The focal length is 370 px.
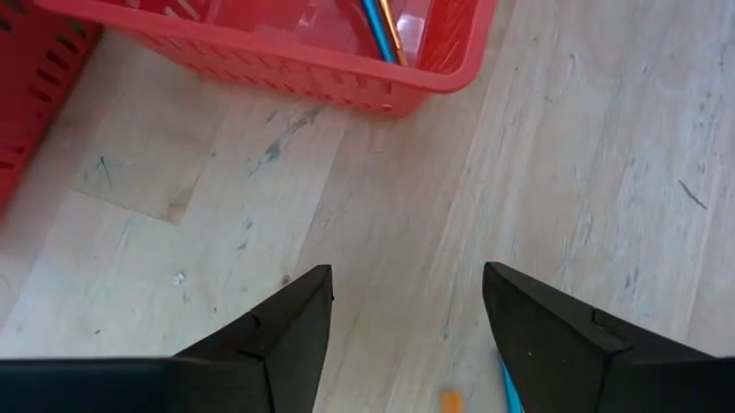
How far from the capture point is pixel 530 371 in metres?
0.081

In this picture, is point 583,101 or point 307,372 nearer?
point 307,372

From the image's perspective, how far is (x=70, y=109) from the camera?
146 mm

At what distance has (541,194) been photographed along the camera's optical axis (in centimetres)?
14.0

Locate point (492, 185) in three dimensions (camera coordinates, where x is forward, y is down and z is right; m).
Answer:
(0.141, -0.009, 0.046)

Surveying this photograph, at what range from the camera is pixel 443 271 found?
0.137 meters

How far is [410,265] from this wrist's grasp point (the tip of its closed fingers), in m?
0.028

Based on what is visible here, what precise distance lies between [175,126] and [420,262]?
0.357 feet

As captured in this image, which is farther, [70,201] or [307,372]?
[70,201]

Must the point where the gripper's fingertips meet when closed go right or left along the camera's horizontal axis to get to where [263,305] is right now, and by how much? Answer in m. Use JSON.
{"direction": "left", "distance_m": 0.033}

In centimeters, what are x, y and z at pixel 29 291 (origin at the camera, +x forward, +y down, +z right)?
(13.8, 3.1, -12.8)

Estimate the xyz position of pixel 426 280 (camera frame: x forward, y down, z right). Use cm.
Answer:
(13.7, 2.6, 2.1)

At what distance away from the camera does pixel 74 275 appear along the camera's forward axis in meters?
0.138

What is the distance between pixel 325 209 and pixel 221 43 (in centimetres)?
6.7

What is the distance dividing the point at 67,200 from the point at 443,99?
15.1 centimetres

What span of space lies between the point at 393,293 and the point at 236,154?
0.080 metres

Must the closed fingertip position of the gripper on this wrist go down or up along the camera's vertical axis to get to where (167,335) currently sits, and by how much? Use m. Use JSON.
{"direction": "down", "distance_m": 0.027}

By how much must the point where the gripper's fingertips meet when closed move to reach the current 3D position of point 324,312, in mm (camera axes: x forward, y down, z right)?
(-16, 7, -22)

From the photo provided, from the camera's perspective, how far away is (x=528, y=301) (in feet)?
0.262

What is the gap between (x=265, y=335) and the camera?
0.065m

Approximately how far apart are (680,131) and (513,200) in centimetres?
7.1

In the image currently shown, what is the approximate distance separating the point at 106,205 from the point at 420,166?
12.2 cm

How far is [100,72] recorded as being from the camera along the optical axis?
0.485 feet

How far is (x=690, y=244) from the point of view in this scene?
13.8cm

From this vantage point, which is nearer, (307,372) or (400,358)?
(307,372)
